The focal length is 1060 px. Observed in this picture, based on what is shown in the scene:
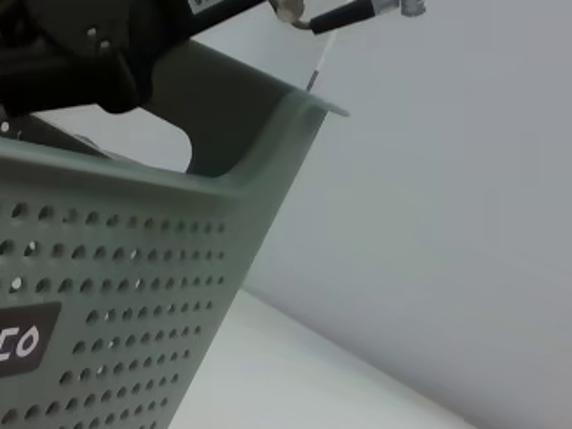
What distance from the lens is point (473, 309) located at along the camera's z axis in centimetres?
88.2

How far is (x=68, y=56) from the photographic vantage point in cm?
37.3

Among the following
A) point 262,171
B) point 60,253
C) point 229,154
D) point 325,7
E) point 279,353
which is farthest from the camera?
point 325,7

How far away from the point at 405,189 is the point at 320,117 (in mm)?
531

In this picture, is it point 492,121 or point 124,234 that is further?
point 492,121

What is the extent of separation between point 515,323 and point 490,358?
3.5 centimetres

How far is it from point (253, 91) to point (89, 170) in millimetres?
183

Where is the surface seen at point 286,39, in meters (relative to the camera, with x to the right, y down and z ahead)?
(0.001, -0.145, 0.877)

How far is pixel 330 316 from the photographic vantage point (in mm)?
923

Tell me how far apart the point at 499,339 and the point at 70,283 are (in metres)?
0.636

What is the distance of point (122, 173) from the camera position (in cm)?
27.4

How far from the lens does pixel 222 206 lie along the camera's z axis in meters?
0.341

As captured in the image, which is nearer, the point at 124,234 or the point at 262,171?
the point at 124,234

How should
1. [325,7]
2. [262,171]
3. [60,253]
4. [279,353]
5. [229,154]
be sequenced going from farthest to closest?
[325,7] → [279,353] → [229,154] → [262,171] → [60,253]

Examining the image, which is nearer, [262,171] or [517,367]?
[262,171]

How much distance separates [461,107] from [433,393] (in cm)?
23.9

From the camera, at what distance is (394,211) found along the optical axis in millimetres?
906

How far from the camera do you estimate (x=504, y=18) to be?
0.879m

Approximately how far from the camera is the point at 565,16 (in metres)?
0.862

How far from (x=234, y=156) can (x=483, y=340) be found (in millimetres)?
495

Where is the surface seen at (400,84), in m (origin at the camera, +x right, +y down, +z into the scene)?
(0.096, -0.110, 0.907)

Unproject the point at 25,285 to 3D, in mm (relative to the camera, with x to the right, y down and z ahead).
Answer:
(-67, 18, 271)

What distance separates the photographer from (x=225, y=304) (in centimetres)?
39.5
